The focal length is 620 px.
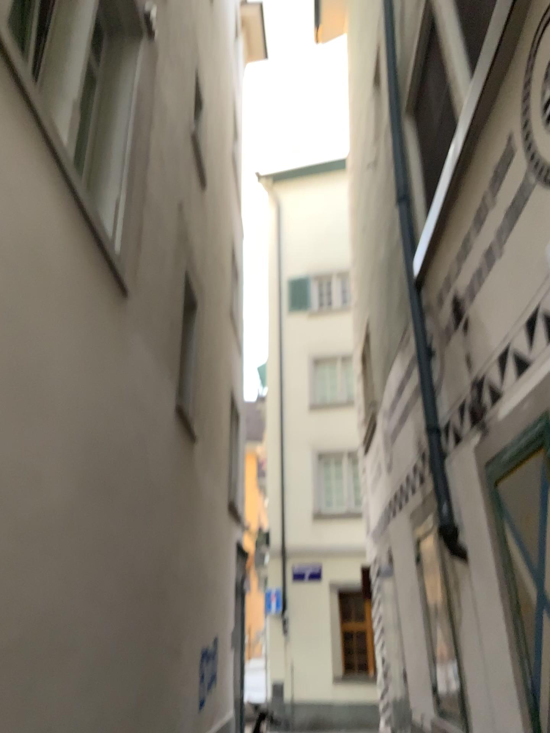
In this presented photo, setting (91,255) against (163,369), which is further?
(163,369)

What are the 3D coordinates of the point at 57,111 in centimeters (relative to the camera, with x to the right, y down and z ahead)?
(-106, -122, 299)

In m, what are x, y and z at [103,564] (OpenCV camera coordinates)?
(-0.89, 1.03, 3.20)

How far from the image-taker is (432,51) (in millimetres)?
4332

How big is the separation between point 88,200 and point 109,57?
57.5 inches

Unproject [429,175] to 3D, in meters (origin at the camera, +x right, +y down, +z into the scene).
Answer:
(1.10, -1.37, 4.46)

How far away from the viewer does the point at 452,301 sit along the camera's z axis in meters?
3.87

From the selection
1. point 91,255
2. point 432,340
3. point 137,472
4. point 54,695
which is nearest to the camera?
point 54,695

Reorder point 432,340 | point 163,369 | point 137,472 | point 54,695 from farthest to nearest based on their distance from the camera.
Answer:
point 163,369
point 432,340
point 137,472
point 54,695

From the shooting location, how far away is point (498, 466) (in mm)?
3184

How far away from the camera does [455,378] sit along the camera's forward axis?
3.93 meters

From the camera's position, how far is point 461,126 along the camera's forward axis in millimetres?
3379

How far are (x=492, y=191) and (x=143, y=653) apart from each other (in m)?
3.49

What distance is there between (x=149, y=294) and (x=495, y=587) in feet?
9.65

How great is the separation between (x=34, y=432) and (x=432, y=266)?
2.98 meters

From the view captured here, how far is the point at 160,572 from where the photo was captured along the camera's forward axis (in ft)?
15.0

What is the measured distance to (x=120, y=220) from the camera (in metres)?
3.84

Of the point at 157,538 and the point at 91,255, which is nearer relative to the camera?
the point at 91,255

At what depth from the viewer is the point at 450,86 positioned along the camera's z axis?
13.4 feet

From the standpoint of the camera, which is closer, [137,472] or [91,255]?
[91,255]

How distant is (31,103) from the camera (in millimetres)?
2504

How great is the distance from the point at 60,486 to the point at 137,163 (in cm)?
253

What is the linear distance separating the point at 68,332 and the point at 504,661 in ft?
9.25
